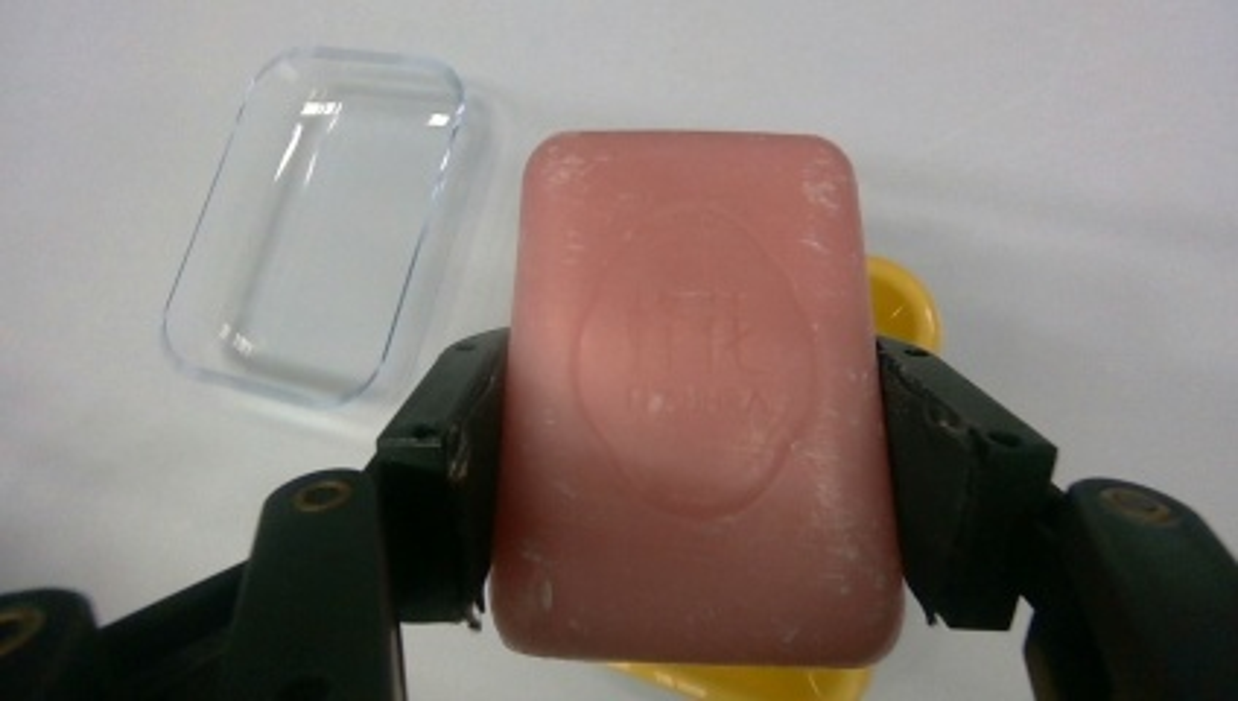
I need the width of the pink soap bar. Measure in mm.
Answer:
47
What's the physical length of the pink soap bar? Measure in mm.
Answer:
65
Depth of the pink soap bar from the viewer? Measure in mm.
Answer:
74
